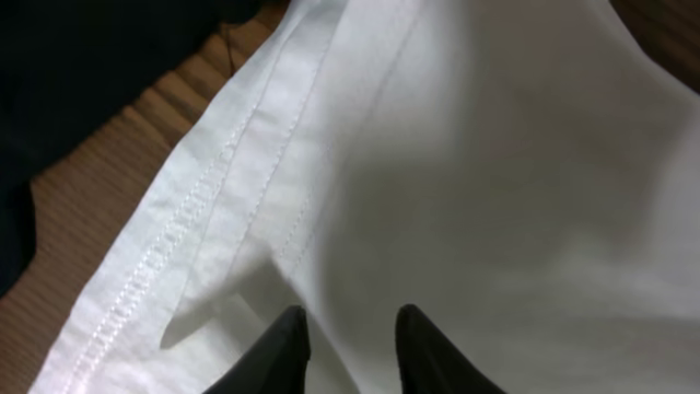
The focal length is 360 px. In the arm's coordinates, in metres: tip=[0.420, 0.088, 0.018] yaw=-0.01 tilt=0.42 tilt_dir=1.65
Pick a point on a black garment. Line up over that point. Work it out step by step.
Black garment: at (89, 49)
Going straight down, the gripper lands at: (352, 292)
Error right in the picture ~ -0.085 m
Error up in the picture ~ 0.079 m
Picture right, in the arm's axes = (cos(yaw), sin(yaw)) = (cos(-0.01), sin(-0.01)) = (1.000, -0.010)
Picture up, in the arm's axes = (-sin(yaw), cos(yaw)) = (0.010, 1.000)
Move = error right * picture right + error up * picture up = -0.085 * (1.000, -0.010) + 0.079 * (0.010, 1.000) = (-0.084, 0.080) m
New position = tip + move = (0.420, 0.088) + (-0.084, 0.080) = (0.336, 0.168) m
Length of the move = sqrt((-0.084)**2 + 0.080**2) = 0.116 m
Lined up to begin with (within 0.02 m)? 0.116 >= 0.02, so no
